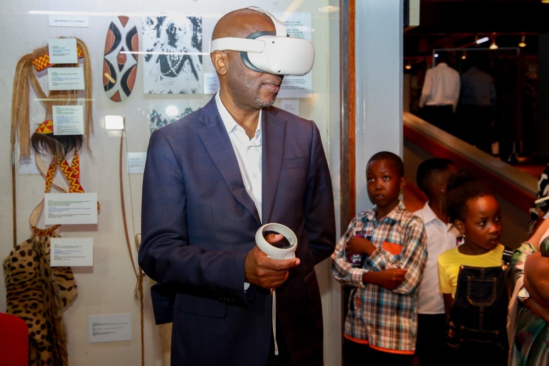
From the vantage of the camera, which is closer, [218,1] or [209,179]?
[209,179]

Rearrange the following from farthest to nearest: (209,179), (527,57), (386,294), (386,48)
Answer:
(527,57), (386,48), (386,294), (209,179)

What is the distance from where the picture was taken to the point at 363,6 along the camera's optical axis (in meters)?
3.02

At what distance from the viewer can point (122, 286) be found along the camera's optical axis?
9.96 feet

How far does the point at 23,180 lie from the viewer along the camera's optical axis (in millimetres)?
2934

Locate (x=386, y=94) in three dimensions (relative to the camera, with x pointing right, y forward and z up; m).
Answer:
(0.64, 3.10, 0.50)

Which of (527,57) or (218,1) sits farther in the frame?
(527,57)

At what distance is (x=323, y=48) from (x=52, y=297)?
2.04 m

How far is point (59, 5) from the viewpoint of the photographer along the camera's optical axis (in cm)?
287

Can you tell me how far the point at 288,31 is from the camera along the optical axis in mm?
3047

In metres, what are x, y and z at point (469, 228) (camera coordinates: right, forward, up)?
(0.95, 2.65, -0.22)

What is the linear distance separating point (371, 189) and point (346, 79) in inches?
27.0

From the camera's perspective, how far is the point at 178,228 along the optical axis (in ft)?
5.49

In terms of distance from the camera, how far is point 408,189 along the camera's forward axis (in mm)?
6273

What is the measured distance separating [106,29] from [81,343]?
1.72m

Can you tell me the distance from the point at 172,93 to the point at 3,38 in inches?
35.8

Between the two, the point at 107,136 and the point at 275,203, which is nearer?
the point at 275,203

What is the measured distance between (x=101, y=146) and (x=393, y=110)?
1.65 meters

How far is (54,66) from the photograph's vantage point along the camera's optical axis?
2902 mm

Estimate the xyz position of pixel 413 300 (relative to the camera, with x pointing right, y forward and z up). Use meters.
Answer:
(0.67, 2.61, -0.56)

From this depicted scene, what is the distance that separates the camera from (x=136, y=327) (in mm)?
3059

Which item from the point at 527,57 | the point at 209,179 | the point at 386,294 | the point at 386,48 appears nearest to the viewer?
the point at 209,179

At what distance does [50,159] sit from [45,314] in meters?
0.82
